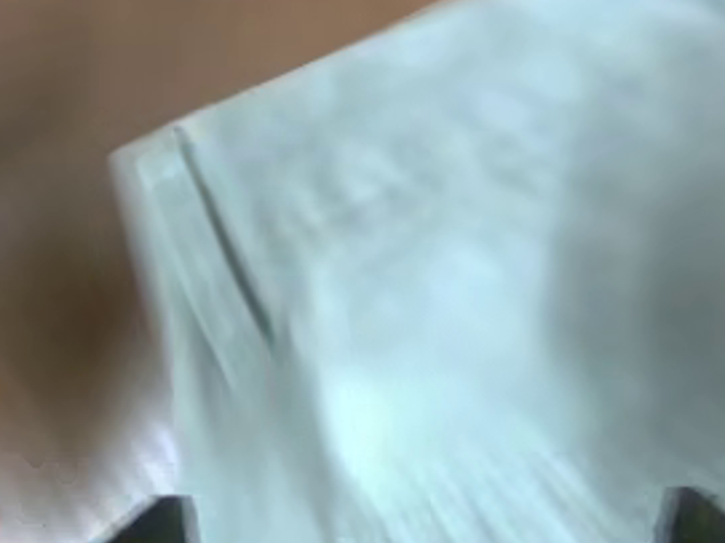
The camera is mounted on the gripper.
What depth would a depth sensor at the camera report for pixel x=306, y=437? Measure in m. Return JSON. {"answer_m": 0.227}
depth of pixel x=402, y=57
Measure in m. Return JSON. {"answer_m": 0.228}
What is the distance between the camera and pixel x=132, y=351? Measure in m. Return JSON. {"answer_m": 0.236}
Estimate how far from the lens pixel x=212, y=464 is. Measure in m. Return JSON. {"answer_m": 0.231}
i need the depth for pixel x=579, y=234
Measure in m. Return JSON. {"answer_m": 0.218}
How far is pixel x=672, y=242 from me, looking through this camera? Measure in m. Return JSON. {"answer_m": 0.214}
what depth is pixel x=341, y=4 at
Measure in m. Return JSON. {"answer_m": 0.232}
